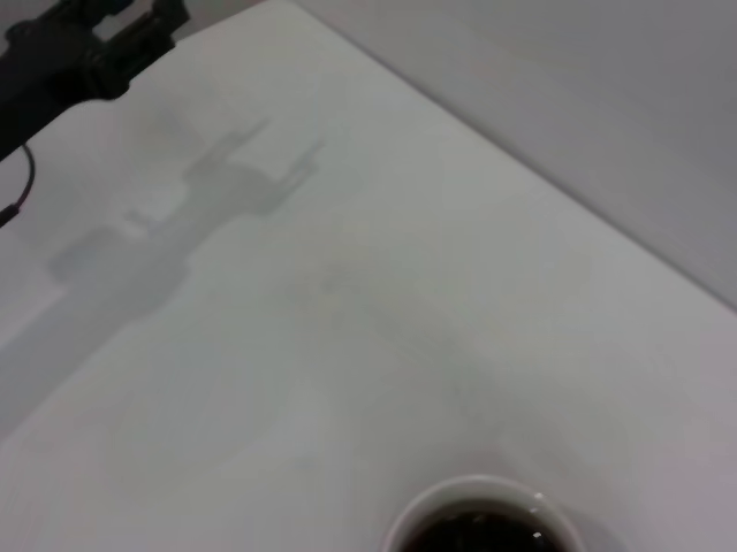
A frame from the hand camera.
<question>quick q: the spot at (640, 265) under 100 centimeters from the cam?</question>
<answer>yes</answer>
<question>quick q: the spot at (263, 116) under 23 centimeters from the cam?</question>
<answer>no</answer>
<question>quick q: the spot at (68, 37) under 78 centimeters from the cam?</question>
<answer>yes</answer>
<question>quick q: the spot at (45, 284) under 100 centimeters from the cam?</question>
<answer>yes</answer>
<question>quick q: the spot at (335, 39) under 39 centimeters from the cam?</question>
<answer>no</answer>
